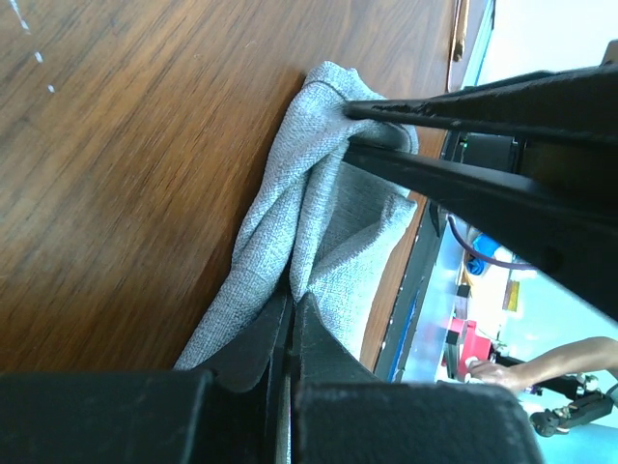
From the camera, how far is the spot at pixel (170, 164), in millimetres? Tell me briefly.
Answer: The camera sees the spot at pixel (170, 164) at a depth of 98 mm.
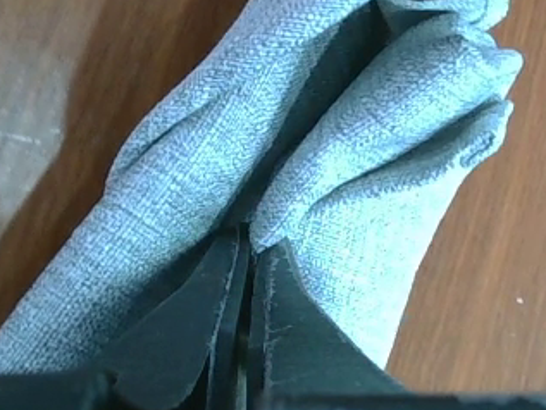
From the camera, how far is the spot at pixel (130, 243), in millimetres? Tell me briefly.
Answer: The camera sees the spot at pixel (130, 243) at a depth of 121 mm.
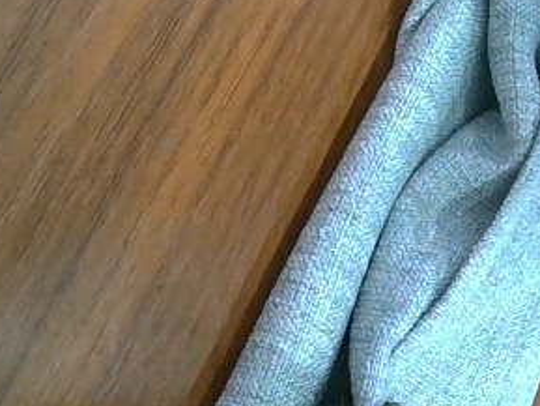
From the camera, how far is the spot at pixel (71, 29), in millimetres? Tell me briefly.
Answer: The camera sees the spot at pixel (71, 29) at a depth of 110 mm.
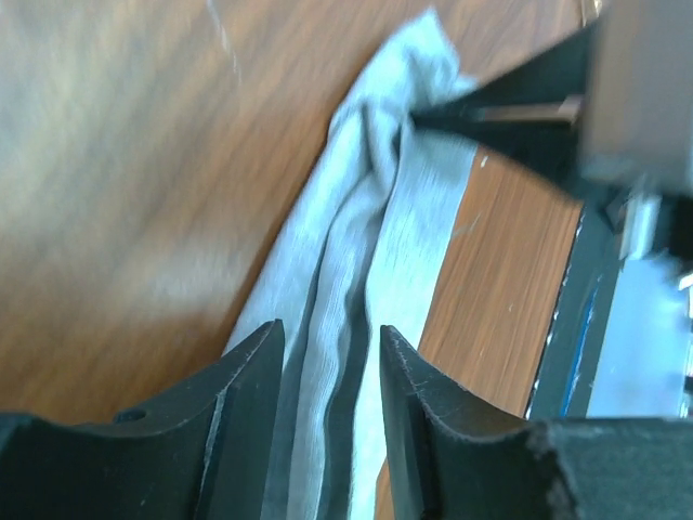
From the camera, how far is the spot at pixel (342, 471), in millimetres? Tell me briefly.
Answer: The camera sees the spot at pixel (342, 471) at a depth of 181 mm.
